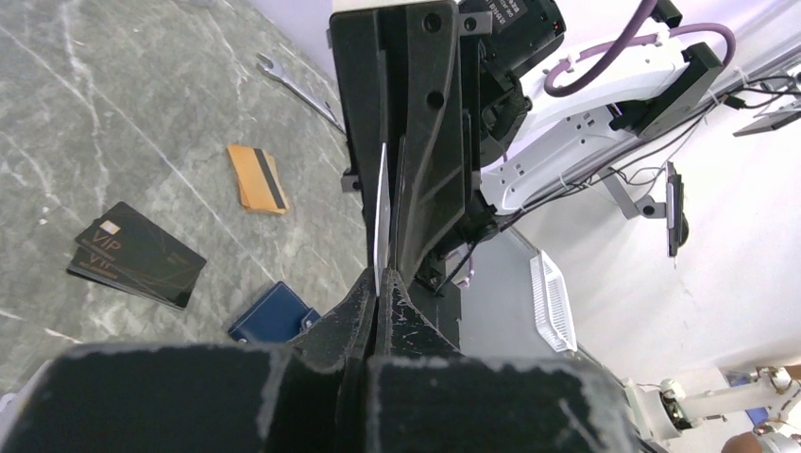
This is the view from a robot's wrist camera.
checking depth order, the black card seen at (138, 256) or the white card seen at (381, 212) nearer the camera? The white card is the nearer one.
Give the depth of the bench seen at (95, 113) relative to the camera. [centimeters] Looks like 36.9 centimeters.
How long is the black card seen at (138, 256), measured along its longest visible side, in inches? I'd guess 3.5 inches.
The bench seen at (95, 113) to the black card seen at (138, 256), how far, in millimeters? Just about 150 millimeters.
